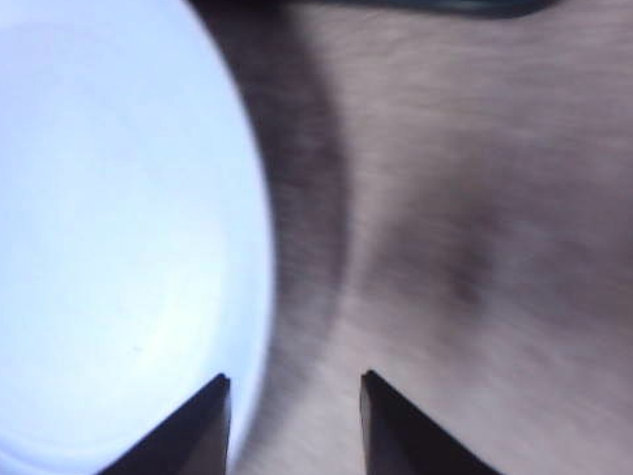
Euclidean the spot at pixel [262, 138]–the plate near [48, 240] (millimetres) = 81
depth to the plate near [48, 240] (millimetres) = 187
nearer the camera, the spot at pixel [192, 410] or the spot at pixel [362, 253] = spot at pixel [192, 410]
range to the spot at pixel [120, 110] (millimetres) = 173
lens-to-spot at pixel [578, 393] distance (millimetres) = 135
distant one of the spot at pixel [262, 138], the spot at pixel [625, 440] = spot at pixel [262, 138]
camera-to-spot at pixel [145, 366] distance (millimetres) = 176
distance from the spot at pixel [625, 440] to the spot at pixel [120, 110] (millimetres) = 155
